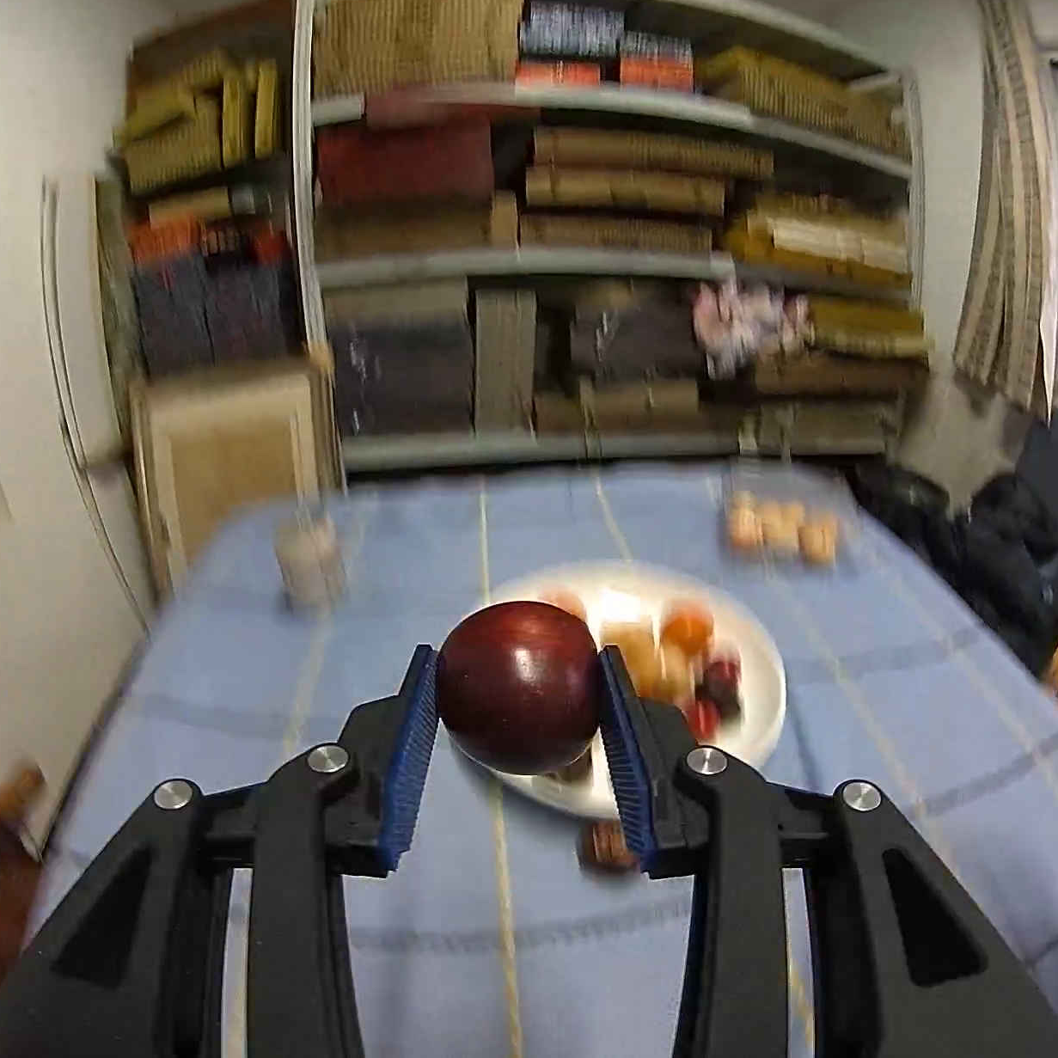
The dark brown round fruit seen at (518, 668) measures 3.4 cm across.
In this image, the depth of the dark brown round fruit seen at (518, 668) is roughly 10.2 cm.
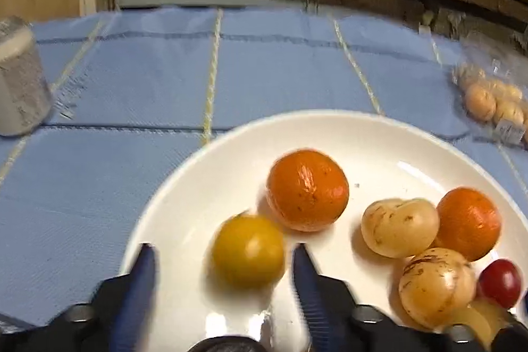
The orange fruit seen at (307, 186) measures 4.3 cm across.
In this image, the depth of the orange fruit seen at (307, 186) is roughly 16.3 cm.
